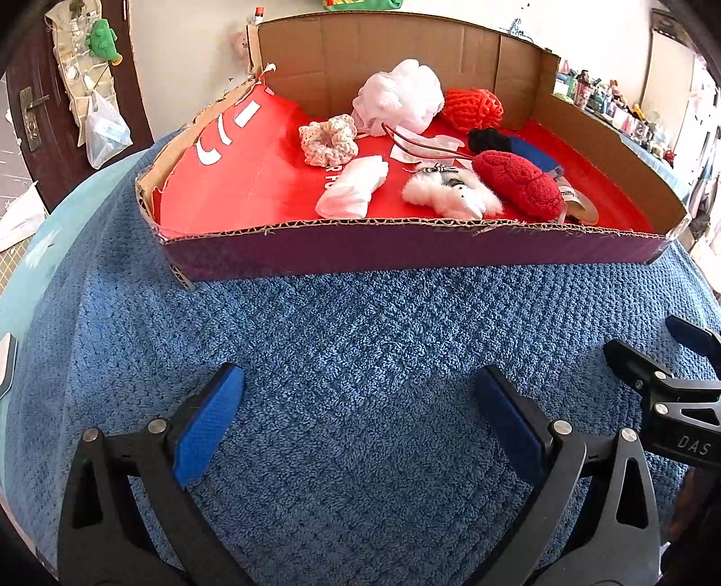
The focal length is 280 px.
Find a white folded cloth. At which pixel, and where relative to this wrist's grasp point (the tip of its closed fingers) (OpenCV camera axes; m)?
[354,187], offset (-0.001, -0.090, 0.016)

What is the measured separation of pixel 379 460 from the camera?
3.28 inches

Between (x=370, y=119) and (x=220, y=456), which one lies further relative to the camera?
(x=370, y=119)

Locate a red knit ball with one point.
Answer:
(473, 106)

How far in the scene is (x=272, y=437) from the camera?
0.088 m

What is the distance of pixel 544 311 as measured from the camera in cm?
12.1

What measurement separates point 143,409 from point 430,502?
122mm

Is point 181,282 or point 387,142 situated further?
point 387,142

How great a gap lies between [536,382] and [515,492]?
0.162ft

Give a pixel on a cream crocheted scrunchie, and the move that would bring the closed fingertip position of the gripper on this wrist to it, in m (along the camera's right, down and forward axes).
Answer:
[329,139], offset (-0.021, -0.149, 0.062)

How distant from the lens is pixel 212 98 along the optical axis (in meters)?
0.977

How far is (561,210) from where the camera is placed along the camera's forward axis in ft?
0.490

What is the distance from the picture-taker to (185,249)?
101 millimetres

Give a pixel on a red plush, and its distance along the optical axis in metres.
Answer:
[518, 185], 0.154 metres

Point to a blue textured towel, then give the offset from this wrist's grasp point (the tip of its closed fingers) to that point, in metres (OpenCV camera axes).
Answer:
(361, 343), offset (0.002, -0.012, -0.018)

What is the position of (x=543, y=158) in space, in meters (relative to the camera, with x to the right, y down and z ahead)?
(0.187, -0.130, 0.211)

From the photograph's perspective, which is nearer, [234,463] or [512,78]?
[234,463]

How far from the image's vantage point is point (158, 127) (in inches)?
40.17

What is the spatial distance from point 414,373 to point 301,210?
4.50 inches

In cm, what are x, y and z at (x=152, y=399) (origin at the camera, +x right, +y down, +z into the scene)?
(-9.0, 4.9, 9.0)

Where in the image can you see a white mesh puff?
(399,101)

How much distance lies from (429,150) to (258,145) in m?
0.135

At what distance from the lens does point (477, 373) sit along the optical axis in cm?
10.2
